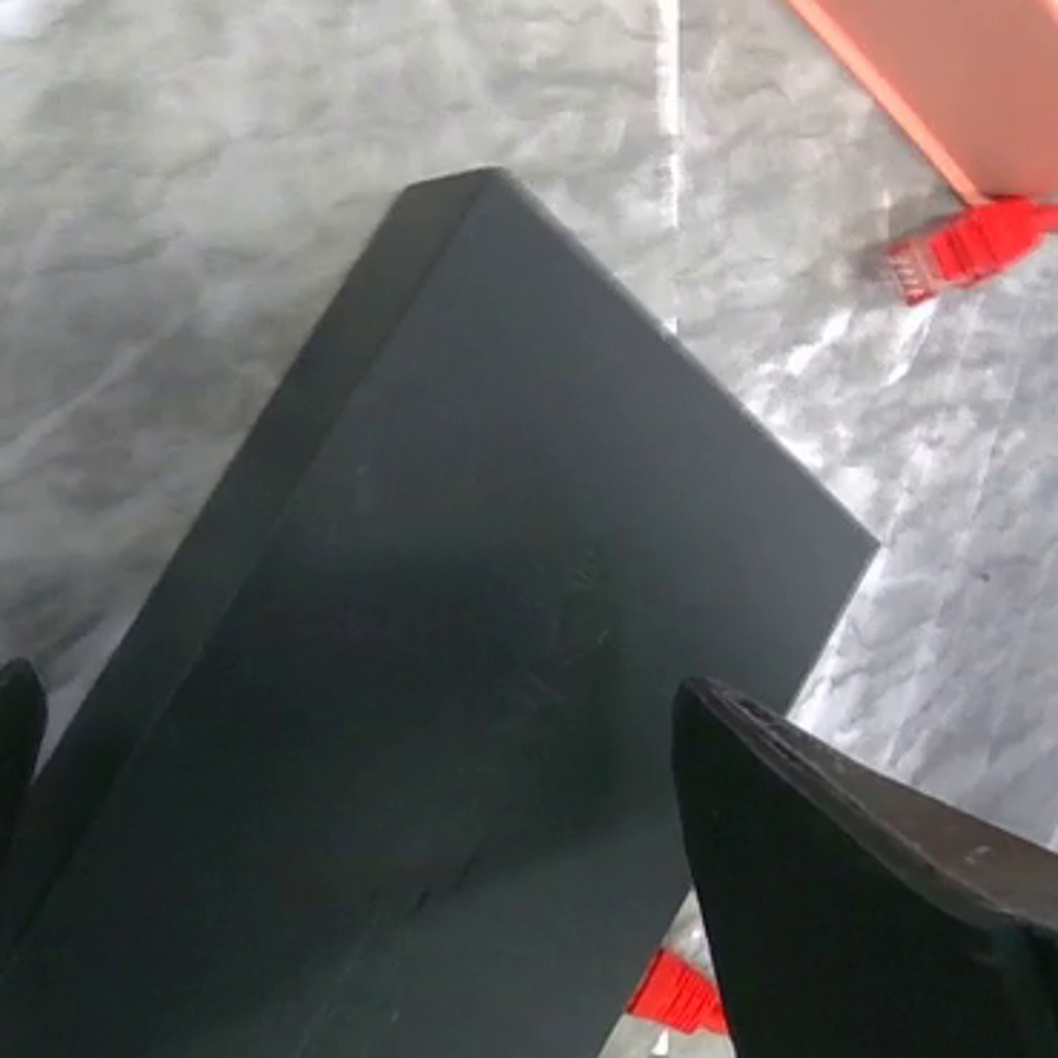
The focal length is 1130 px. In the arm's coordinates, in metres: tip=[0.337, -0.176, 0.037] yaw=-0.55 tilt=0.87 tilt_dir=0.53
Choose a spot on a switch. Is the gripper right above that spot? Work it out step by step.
Switch: at (425, 732)
Spot straight below the gripper: (347, 699)
Gap right in the image ≈ 0.011 m
Gap up in the image ≈ -0.006 m
Image right, in the arm's axes = (cos(yaw), sin(yaw)) = (cos(-0.55), sin(-0.55)) = (0.853, -0.523)
Image up, in the arm's axes = (-sin(yaw), cos(yaw)) = (0.523, 0.853)
Move = gap right × image right + gap up × image up = 0.011 × (0.853, -0.523) + (-0.006) × (0.523, 0.853) = (0.006, -0.011) m
Goal = tip + move = (0.337, -0.176) + (0.006, -0.011) = (0.343, -0.187) m
Length of the move = √(0.006² + (-0.011)²) = 0.013 m
Lined up (within 0.02 m)? 0.013 < 0.02, so yes
